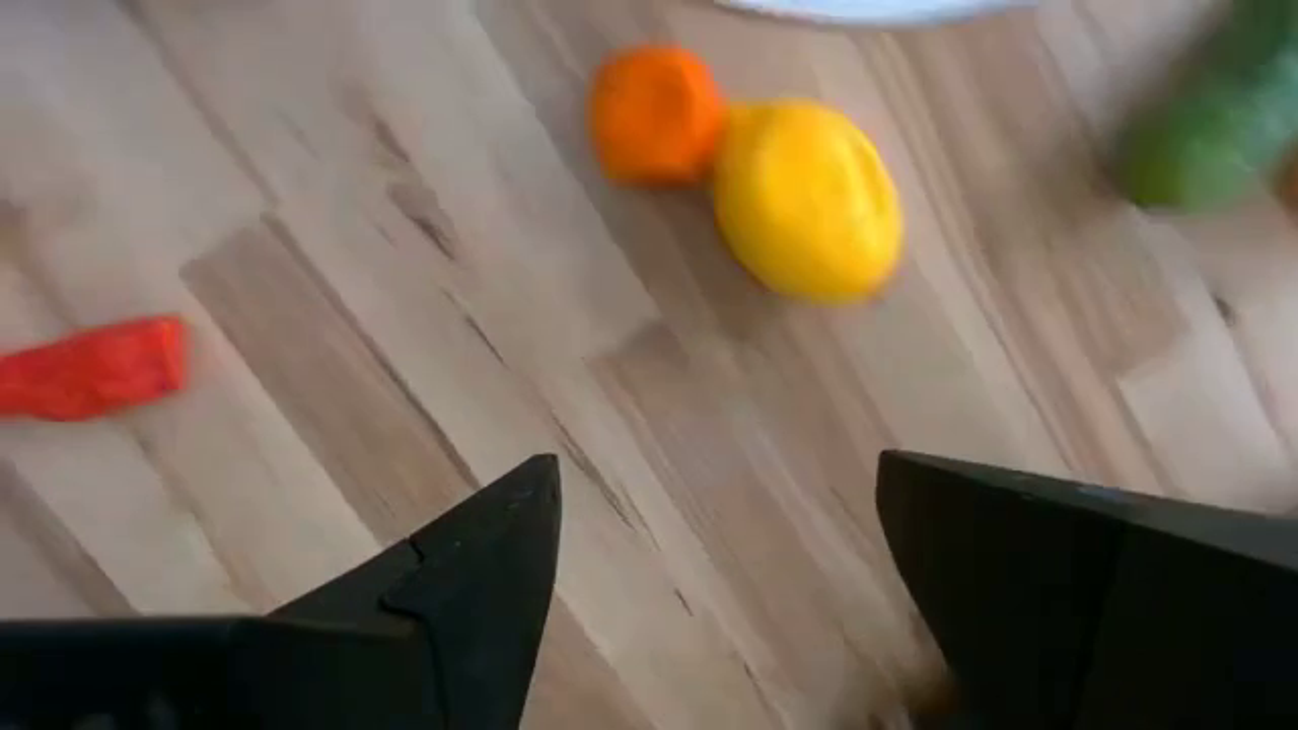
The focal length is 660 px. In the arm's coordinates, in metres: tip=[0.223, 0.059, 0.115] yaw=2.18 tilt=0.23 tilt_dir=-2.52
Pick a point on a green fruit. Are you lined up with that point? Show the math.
Green fruit: pixel (1205, 151)
Where the gripper would land: (691, 369)
Offset right in the image: about 0.156 m
Offset up in the image: about 0.074 m
Image right, in the arm's axes = (cos(yaw), sin(yaw)) = (cos(2.18), sin(2.18)) = (-0.572, 0.820)
Image up, in the arm's axes = (-sin(yaw), cos(yaw)) = (-0.820, -0.572)
Move = offset right * image right + offset up * image up = 0.156 * (-0.572, 0.820) + 0.074 * (-0.820, -0.572) = (-0.150, 0.086) m
Goal = tip + move = (0.223, 0.059) + (-0.150, 0.086) = (0.073, 0.145) m
Distance to move = sqrt((-0.150)^2 + 0.086^2) = 0.173 m
Lined up (within 0.02 m)? 0.173 >= 0.02, so no
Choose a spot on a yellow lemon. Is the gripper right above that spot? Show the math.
Yellow lemon: pixel (808, 211)
Where the gripper would land: (691, 369)
Offset right in the image: about 0.031 m
Offset up in the image: about 0.053 m
Image right, in the arm's axes = (cos(yaw), sin(yaw)) = (cos(2.18), sin(2.18)) = (-0.572, 0.820)
Image up, in the arm's axes = (-sin(yaw), cos(yaw)) = (-0.820, -0.572)
Move = offset right * image right + offset up * image up = 0.031 * (-0.572, 0.820) + 0.053 * (-0.820, -0.572) = (-0.061, -0.005) m
Goal = tip + move = (0.223, 0.059) + (-0.061, -0.005) = (0.162, 0.054) m
Distance to move = sqrt((-0.061)^2 + (-0.005)^2) = 0.061 m
Lined up (within 0.02 m)? 0.061 >= 0.02, so no
